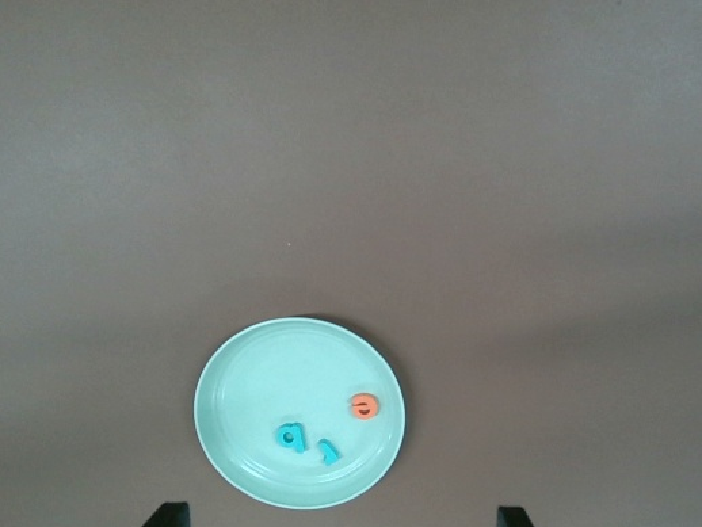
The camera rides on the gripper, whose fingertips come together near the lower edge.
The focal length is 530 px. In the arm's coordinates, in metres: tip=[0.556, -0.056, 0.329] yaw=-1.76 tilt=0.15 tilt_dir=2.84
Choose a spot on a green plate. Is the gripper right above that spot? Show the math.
Green plate: at (237, 407)
Spot straight below the gripper: (373, 298)
Gap right in the picture ≈ -0.133 m
Gap up in the picture ≈ -0.106 m
Picture right, in the arm's axes = (cos(yaw), sin(yaw)) = (cos(-1.76), sin(-1.76)) = (-0.188, -0.982)
Picture up, in the arm's axes = (-sin(yaw), cos(yaw)) = (0.982, -0.188)
Move = gap right × picture right + gap up × picture up = -0.133 × (-0.188, -0.982) + (-0.106) × (0.982, -0.188) = (-0.079, 0.151) m
Goal = tip + move = (0.556, -0.056) + (-0.079, 0.151) = (0.477, 0.095) m
Length of the move = √((-0.079)² + 0.151²) = 0.170 m
Lined up (within 0.02 m)? 0.170 ≥ 0.02, so no
